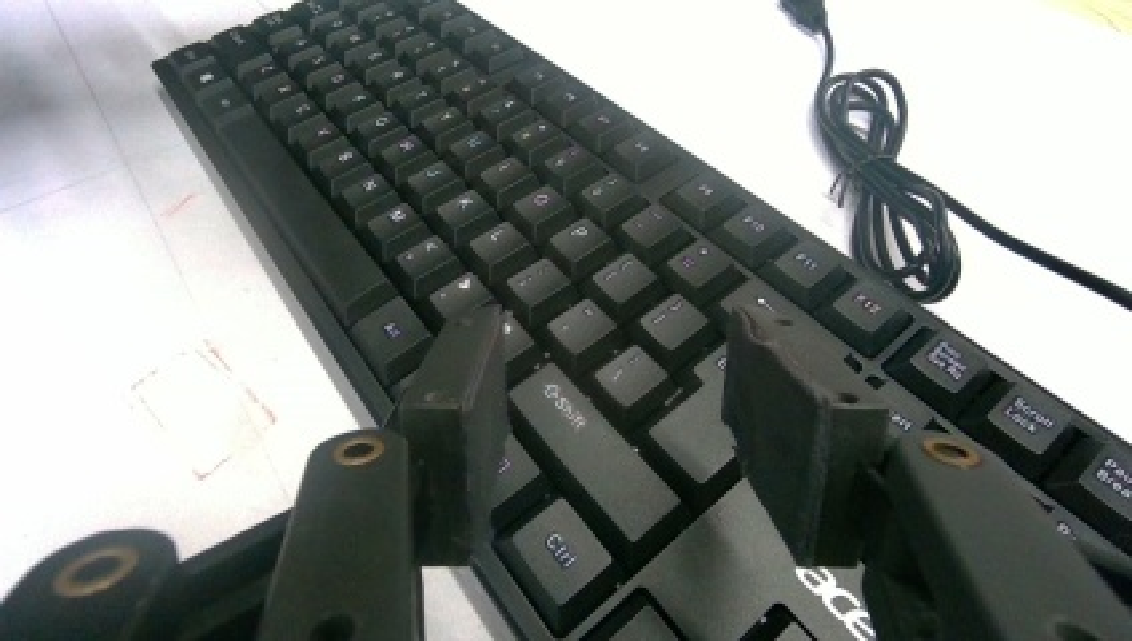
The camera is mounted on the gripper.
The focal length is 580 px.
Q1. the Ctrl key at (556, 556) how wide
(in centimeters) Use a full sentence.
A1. The true width of the Ctrl key at (556, 556) is 1.7 cm.

